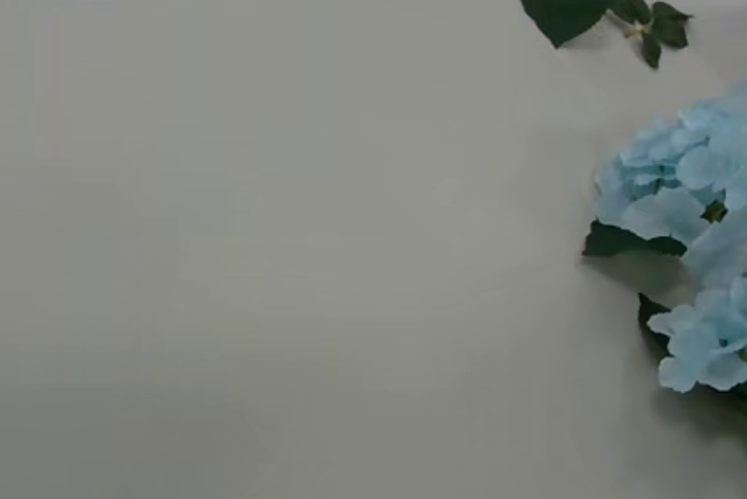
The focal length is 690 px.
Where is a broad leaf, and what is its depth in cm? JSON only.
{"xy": [559, 14], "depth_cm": 62.3}
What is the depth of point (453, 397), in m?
0.382
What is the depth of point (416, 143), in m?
0.472
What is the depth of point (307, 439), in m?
0.333
